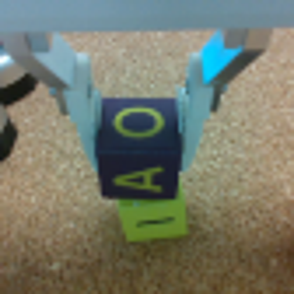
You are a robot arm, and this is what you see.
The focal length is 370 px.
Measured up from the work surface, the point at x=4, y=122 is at 2.3cm.
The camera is 18.3cm above the work surface.
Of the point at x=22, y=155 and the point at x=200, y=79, the point at x=22, y=155 is lower.
